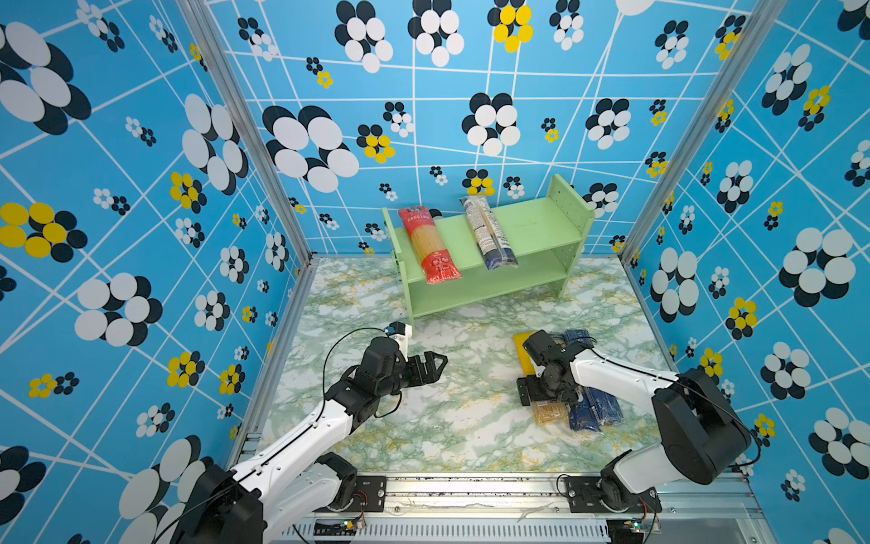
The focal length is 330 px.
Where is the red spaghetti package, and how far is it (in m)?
(439, 264), 0.768 m
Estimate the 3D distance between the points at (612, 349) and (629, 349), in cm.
4.9
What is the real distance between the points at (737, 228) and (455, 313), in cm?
75.1
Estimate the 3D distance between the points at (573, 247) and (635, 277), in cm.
46.8
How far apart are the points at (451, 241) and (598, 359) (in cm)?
44.8
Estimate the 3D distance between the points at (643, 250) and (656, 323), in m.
0.26
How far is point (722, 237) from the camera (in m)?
0.84
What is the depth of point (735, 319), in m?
0.80
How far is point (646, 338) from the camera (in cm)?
101.0
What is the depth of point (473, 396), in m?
0.90
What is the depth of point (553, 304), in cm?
109.2
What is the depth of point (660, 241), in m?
1.07
